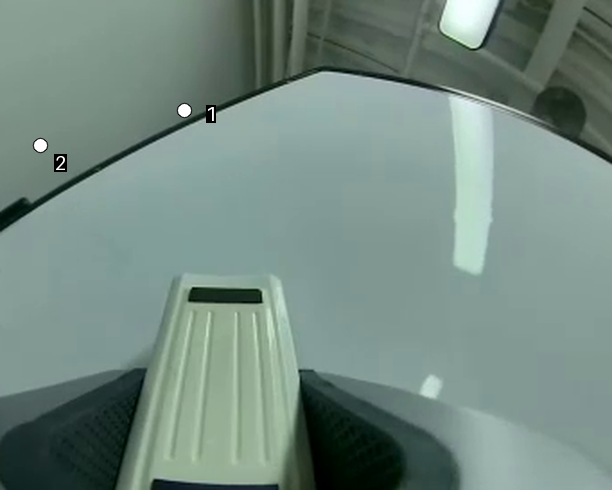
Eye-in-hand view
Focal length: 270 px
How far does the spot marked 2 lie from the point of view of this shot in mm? around 1054 mm
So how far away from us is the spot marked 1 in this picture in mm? around 1727 mm
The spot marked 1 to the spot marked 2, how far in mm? around 1041 mm
